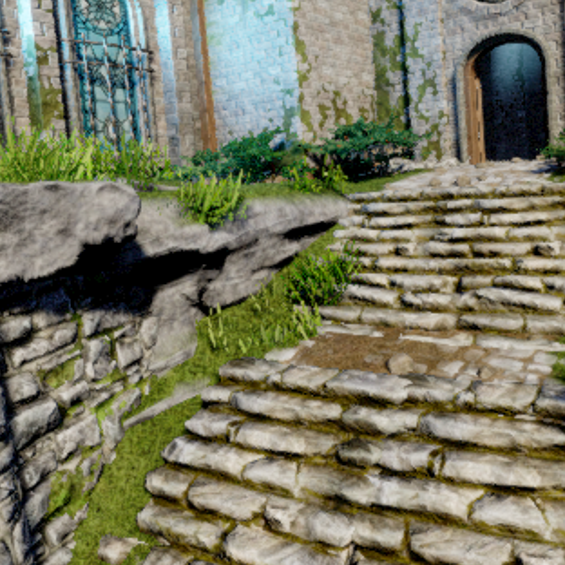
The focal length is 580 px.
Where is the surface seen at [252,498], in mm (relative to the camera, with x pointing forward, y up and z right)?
(6125, -2082, -240)

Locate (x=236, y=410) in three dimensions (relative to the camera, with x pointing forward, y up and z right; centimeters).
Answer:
(721, -145, -49)

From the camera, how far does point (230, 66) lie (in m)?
13.4

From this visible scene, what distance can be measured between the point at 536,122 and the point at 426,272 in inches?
439

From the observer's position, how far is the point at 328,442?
615 cm

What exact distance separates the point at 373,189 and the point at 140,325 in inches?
215

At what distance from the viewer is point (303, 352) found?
7.80 meters

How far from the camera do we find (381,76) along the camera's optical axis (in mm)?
14068

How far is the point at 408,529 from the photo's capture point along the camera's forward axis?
5.32 metres

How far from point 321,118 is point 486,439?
9025 mm

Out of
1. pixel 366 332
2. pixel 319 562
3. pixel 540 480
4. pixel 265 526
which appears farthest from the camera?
pixel 366 332

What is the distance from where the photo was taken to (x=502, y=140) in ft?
56.8

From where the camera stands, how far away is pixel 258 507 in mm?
6040

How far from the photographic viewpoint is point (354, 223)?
1015cm

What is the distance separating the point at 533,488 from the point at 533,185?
5.35 m

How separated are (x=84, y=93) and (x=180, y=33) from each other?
261 cm

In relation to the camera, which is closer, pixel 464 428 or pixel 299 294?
pixel 464 428

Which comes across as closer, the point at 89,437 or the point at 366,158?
the point at 89,437

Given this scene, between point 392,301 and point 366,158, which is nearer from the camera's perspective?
point 392,301

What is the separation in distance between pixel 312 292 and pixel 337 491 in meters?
3.62

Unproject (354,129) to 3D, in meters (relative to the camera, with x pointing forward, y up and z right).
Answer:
(11.95, 3.29, 1.55)

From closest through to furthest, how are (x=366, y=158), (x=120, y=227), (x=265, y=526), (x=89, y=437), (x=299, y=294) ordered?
1. (x=265, y=526)
2. (x=120, y=227)
3. (x=89, y=437)
4. (x=299, y=294)
5. (x=366, y=158)

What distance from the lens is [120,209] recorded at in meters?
6.38
